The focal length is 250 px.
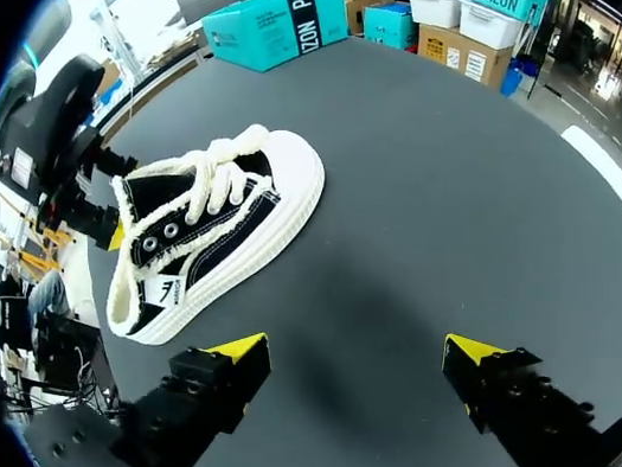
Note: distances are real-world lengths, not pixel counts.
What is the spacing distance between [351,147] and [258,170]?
122mm

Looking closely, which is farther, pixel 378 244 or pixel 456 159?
pixel 456 159

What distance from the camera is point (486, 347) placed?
69mm

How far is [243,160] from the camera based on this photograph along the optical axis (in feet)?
0.600

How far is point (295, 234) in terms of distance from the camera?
0.702 ft

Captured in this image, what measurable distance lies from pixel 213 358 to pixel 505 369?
0.095m

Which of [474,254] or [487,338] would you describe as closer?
[487,338]

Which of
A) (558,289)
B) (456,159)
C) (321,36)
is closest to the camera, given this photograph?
(558,289)

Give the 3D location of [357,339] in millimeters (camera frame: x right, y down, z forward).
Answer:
(33, 79, 172)

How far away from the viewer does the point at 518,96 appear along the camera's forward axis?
1310 mm

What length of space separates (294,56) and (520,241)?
502mm

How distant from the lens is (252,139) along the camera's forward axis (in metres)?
0.174

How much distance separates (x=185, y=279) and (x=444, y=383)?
0.213 meters

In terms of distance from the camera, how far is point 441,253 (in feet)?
0.612

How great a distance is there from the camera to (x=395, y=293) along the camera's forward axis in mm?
181

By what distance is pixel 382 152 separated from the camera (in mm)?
249

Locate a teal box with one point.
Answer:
[271,24]

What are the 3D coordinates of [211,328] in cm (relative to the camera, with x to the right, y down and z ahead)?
(-9.2, 8.3, 20.0)
